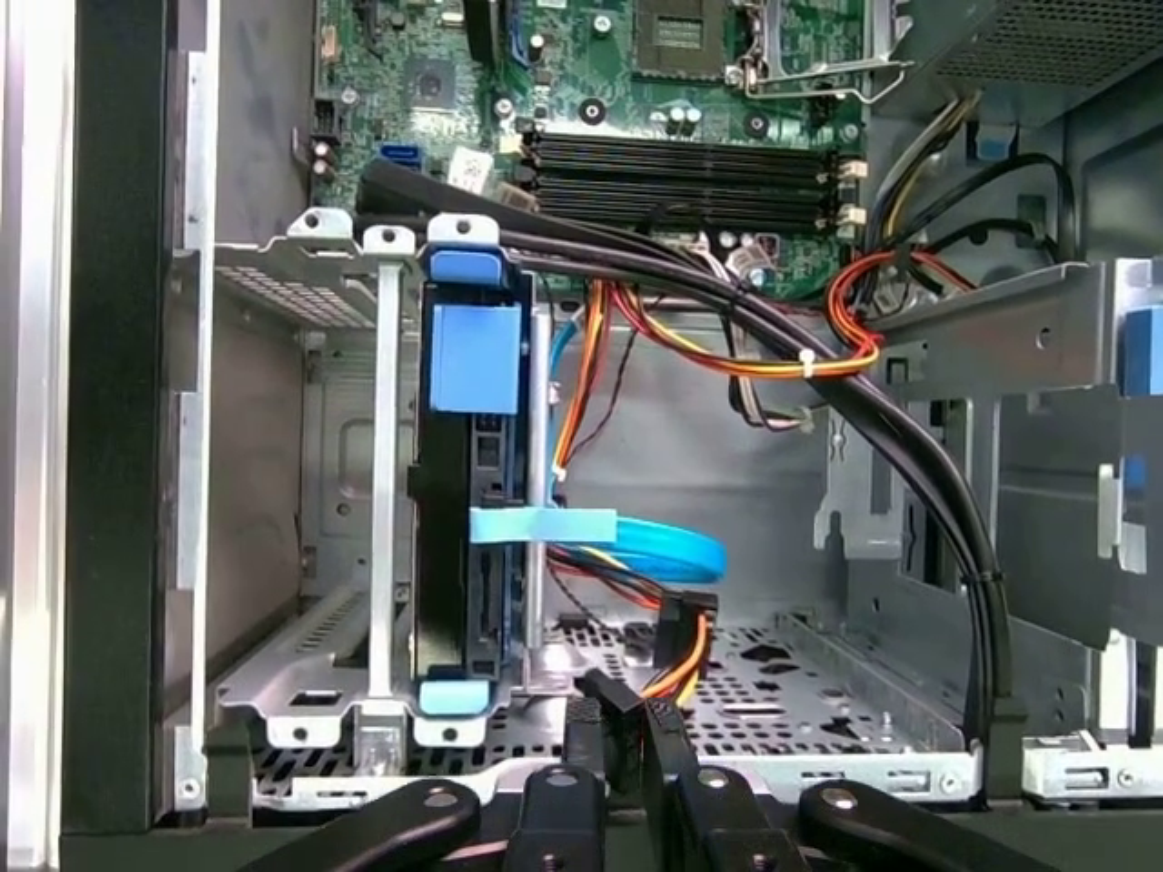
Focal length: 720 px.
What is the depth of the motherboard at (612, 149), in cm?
32.0
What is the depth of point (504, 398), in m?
0.178
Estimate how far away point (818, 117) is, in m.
0.326
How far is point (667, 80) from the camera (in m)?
0.320
